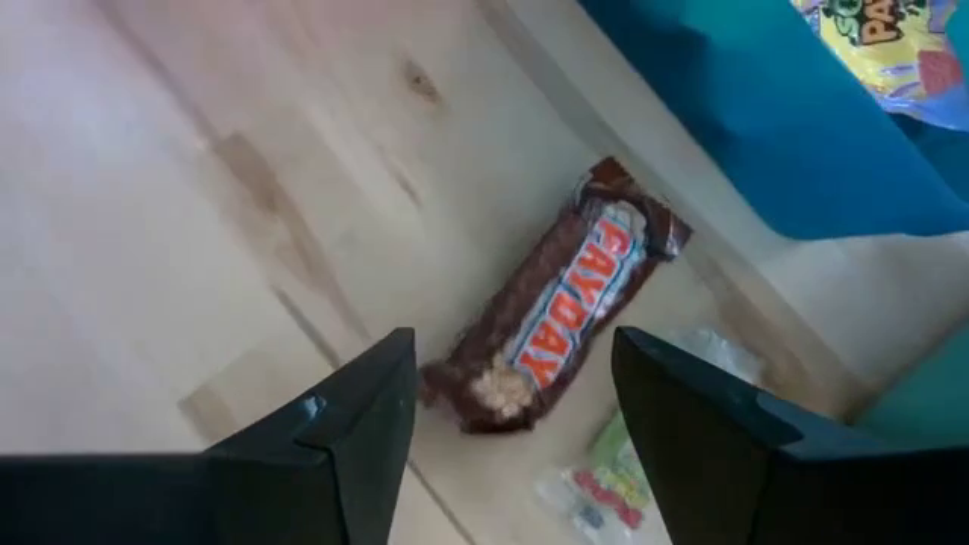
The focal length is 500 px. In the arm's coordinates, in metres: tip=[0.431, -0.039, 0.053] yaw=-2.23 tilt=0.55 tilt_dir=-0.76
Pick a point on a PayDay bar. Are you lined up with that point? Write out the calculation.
PayDay bar: pixel (553, 321)
Where the gripper would land: (510, 356)
Gap right in the image ≈ 0.013 m
Gap up in the image ≈ 0.010 m
Image right, in the arm's axes = (cos(yaw), sin(yaw)) = (cos(-2.23), sin(-2.23)) = (-0.612, -0.790)
Image up, in the arm's axes = (-sin(yaw), cos(yaw)) = (0.790, -0.612)
Move = gap right * image right + gap up * image up = 0.013 * (-0.612, -0.790) + 0.010 * (0.790, -0.612) = (0.000, -0.016) m
Target = tip + move = (0.431, -0.039) + (0.000, -0.016) = (0.431, -0.055) m
Distance to move = sqrt(0.000^2 + (-0.016)^2) = 0.016 m
Lined up (within 0.02 m)? 0.016 < 0.02, so yes
